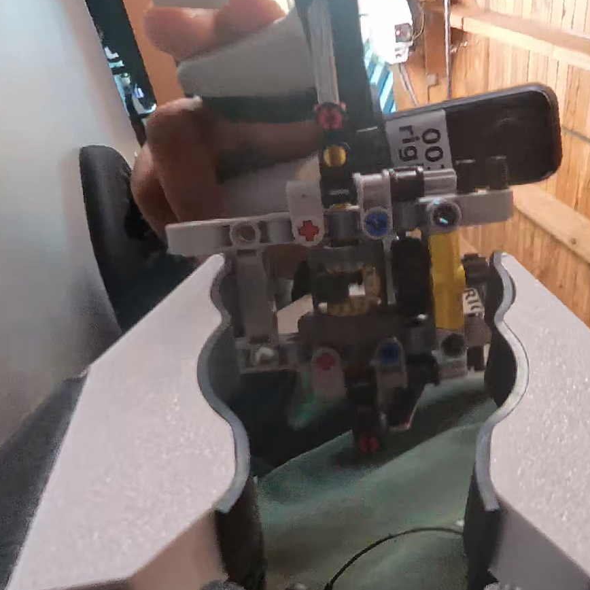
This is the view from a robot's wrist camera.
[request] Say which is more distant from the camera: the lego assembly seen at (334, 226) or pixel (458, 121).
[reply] pixel (458, 121)
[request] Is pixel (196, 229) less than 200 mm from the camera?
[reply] yes
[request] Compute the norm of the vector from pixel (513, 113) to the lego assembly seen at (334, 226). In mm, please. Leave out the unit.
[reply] 159
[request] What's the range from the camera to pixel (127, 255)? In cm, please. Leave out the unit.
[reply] 29.0
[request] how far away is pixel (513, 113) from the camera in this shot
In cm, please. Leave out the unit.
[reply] 24.0
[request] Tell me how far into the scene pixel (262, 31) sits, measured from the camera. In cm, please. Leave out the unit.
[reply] 16.4
